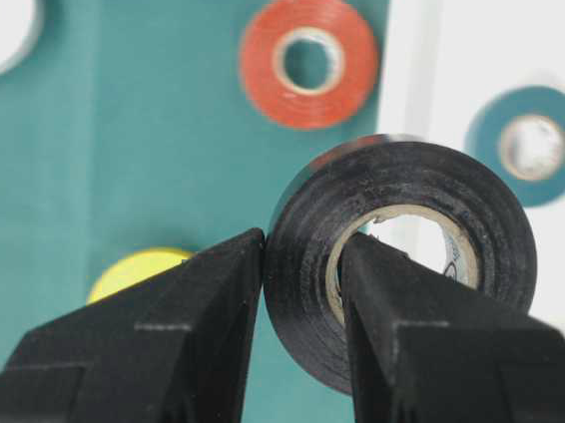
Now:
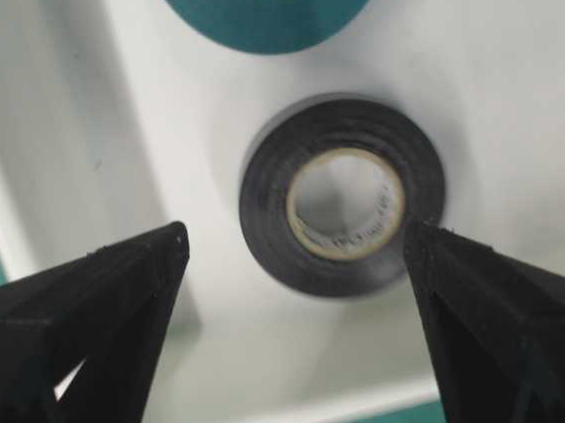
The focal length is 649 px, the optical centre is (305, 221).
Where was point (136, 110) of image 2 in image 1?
hidden
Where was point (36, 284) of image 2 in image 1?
on the gripper
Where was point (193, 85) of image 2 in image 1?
hidden
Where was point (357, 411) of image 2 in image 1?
hidden
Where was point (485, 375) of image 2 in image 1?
on the gripper
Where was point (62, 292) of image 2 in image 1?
on the gripper
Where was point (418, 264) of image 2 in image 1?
on the gripper
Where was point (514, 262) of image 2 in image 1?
on the gripper
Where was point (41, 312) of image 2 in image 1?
on the gripper
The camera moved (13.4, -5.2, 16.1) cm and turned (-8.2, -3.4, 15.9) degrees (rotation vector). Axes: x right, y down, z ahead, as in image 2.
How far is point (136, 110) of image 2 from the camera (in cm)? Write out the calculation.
Match in image 1: hidden, so can't triangulate
Depth ≈ 20.7 cm
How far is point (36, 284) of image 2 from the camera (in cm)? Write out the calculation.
Match in image 1: it moves with the camera, so can't triangulate
Depth ≈ 10.7 cm
